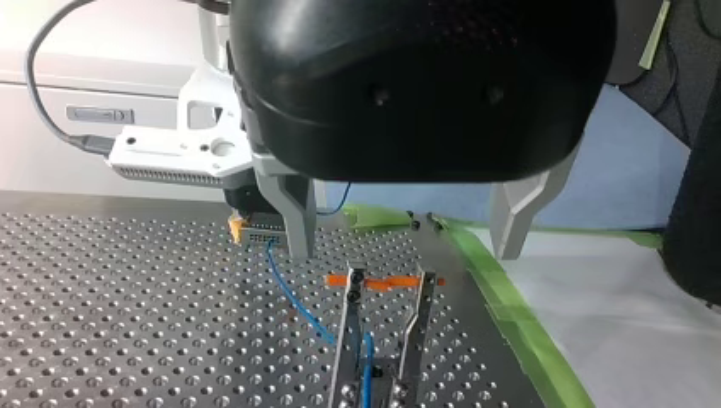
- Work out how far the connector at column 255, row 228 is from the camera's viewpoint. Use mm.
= 459
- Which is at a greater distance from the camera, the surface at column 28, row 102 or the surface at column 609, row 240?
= surface at column 28, row 102
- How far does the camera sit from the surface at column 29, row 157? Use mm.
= 990
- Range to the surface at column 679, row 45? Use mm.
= 958
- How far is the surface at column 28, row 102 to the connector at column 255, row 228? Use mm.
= 759
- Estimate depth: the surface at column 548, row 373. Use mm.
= 401
